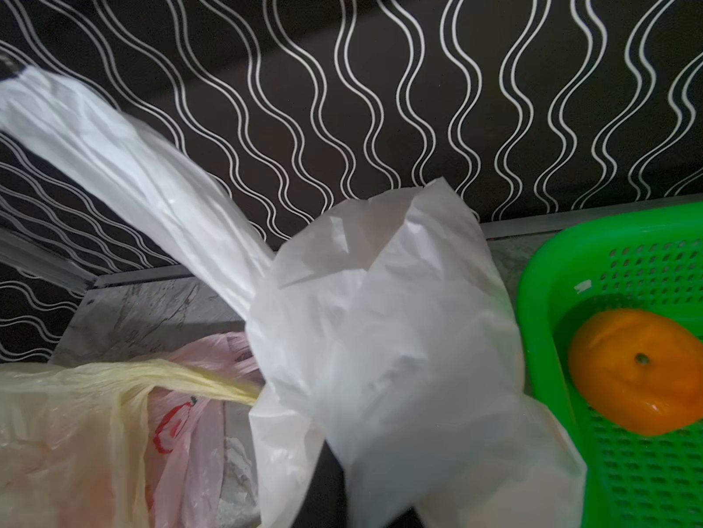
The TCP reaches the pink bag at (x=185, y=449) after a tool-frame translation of 0.182m to the left, 0.215m down and 0.128m forward.
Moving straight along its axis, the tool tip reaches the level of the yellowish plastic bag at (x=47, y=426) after 0.130m.
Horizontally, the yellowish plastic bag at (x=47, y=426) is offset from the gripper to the left.
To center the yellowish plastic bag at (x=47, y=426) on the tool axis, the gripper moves 0.314m to the left and 0.185m down.
